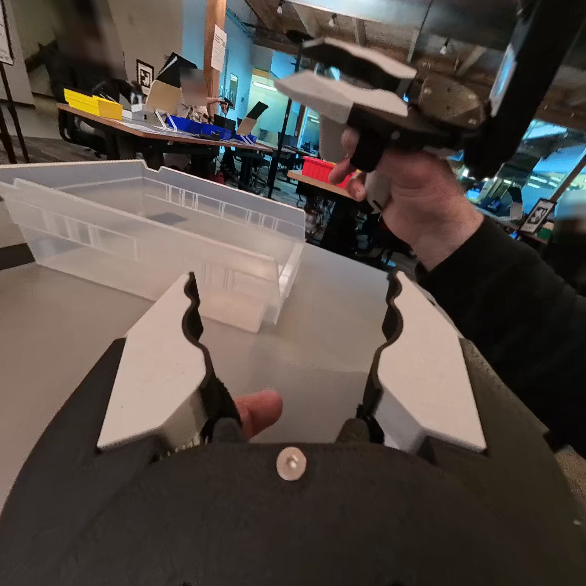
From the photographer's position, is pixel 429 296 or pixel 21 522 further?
pixel 429 296

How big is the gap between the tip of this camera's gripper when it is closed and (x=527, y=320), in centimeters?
22.5

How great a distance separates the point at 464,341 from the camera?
0.083 meters

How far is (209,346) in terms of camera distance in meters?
0.250

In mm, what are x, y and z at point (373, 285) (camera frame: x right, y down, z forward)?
(155, -14, 477)

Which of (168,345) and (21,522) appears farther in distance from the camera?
(168,345)

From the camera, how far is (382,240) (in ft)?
7.033

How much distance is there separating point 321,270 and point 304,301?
126 mm

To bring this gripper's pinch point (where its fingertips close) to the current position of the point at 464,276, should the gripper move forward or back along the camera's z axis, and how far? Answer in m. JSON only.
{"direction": "forward", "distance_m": 0.086}

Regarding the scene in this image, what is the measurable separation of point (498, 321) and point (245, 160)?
166.93 inches

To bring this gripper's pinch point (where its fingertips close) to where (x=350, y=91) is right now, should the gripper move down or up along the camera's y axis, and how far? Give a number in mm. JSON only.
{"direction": "up", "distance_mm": 131}

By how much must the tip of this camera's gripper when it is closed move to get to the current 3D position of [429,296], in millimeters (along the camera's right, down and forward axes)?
(273, 22, 340)

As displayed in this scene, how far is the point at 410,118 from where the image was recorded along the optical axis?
0.178 m

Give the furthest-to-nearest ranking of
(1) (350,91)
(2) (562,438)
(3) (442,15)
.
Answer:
(3) (442,15)
(2) (562,438)
(1) (350,91)

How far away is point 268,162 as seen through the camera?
169.82 inches

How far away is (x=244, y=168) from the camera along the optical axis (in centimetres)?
386.7

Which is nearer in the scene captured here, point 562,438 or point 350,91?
point 350,91

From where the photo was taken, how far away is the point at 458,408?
0.206 feet

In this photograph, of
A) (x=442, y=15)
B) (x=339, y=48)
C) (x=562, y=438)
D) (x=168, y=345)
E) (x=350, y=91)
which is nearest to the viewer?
(x=168, y=345)

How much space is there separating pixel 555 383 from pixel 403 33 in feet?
22.559

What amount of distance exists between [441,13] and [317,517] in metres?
4.469

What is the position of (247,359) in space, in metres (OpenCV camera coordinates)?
(-0.045, 0.067, 0.248)

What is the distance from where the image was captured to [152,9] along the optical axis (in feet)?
15.867

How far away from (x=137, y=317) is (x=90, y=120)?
2434 millimetres

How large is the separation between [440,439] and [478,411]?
1.4 centimetres

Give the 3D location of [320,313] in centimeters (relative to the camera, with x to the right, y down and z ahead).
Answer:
(3.9, 2.9, 35.0)

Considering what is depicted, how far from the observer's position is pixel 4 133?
124.5cm
